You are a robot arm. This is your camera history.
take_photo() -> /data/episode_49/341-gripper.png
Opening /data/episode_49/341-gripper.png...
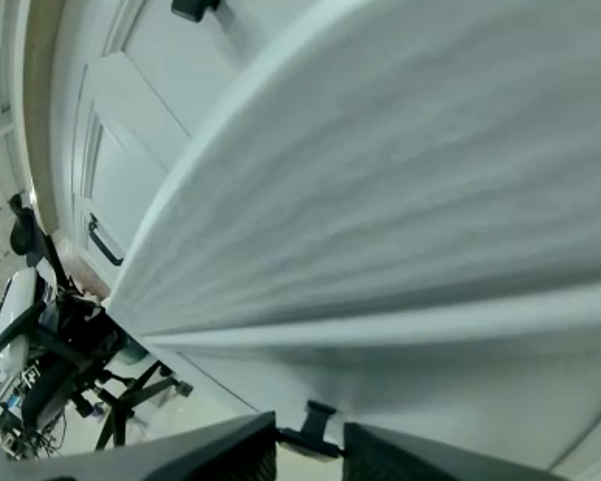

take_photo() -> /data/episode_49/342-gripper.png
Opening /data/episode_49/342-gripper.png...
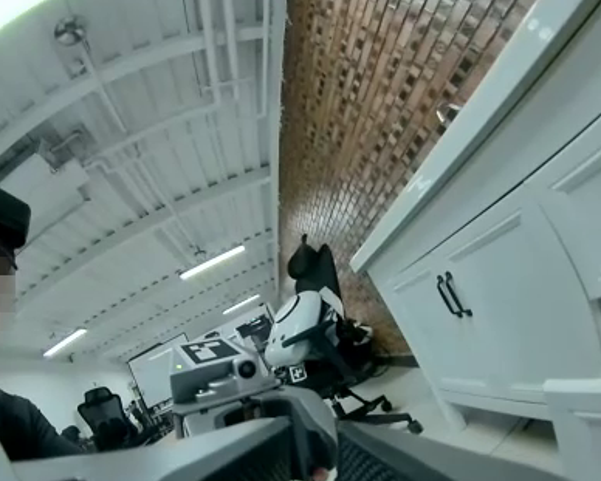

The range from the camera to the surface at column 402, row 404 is 946 mm.
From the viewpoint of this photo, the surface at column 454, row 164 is 376 mm away.
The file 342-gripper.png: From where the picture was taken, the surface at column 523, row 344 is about 329 mm away.
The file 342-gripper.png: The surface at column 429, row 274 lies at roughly 550 mm from the camera.
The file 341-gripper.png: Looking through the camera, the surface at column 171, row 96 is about 170 mm away.
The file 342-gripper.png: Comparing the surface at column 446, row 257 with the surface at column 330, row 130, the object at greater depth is the surface at column 330, row 130.
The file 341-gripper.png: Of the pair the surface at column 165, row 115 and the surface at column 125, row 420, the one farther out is the surface at column 125, row 420.
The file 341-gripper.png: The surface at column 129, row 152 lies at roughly 225 mm from the camera.
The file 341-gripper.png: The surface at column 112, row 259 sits 377 mm from the camera.
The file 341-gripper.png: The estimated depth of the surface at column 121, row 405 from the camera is 682 mm.
